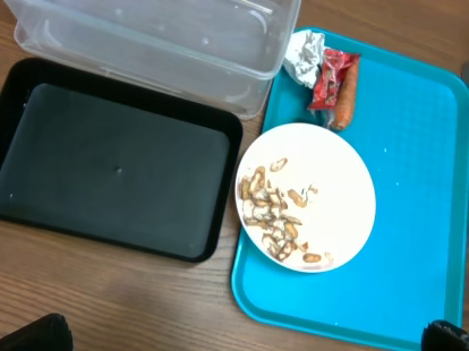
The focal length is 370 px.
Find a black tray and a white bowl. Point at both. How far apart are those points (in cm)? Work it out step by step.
Black tray: at (104, 159), depth ≈ 44.1 cm
White bowl: at (326, 165), depth ≈ 47.6 cm
Gap across the image ≈ 27.4 cm
Depth gap = 47.6 − 44.1 = 3.5 cm
Distance = √(gap across the image² + depth gap²) = √(27.4² + 3.5²) = 27.6 cm
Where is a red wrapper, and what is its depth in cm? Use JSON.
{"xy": [339, 60], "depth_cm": 50.2}
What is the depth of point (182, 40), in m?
0.497
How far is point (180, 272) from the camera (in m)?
0.429
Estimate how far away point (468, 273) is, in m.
0.501
